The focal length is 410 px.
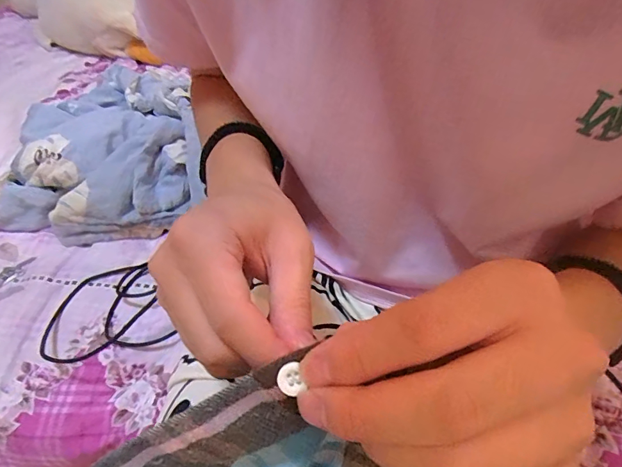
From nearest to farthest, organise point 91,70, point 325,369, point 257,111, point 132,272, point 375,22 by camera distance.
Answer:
1. point 325,369
2. point 375,22
3. point 257,111
4. point 132,272
5. point 91,70

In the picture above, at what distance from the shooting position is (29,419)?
462 mm

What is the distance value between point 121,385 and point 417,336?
462mm

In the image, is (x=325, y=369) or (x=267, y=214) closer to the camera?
(x=325, y=369)

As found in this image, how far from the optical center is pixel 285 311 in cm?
18.4

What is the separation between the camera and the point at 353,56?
234 mm

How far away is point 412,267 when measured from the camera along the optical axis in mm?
331

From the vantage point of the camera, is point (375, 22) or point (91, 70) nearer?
point (375, 22)

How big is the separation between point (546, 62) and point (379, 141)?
10.2 centimetres

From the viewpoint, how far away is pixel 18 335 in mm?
507

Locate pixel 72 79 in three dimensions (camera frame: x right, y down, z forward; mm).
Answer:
(-621, -400, 1099)

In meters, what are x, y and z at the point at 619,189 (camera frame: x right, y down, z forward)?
(0.174, -0.025, 0.225)

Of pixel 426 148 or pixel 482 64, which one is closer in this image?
pixel 482 64

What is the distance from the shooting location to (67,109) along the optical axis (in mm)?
762

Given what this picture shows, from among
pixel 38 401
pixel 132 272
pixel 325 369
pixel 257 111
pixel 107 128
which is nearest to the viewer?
pixel 325 369

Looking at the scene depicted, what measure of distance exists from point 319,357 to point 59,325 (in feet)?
1.641

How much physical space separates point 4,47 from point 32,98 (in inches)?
17.30

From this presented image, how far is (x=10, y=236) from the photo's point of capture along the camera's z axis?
0.648m

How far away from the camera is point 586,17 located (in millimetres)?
181

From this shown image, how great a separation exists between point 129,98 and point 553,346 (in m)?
0.706

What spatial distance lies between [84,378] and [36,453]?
88 mm

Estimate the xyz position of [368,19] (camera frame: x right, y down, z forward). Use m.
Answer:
(0.031, -0.113, 0.219)

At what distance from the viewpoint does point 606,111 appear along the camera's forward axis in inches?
7.72
